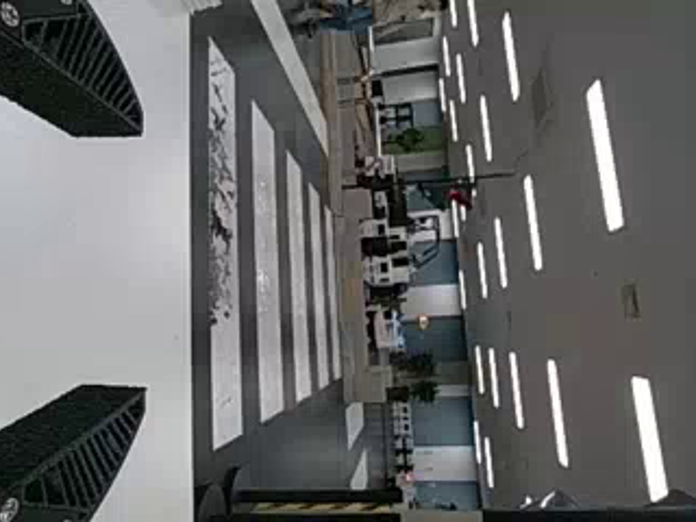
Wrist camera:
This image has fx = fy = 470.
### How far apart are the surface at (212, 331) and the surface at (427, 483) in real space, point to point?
41.9ft

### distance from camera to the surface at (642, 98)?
11.1ft

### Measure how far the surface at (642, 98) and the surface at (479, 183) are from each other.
22.1ft

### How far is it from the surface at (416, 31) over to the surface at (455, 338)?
27.9ft

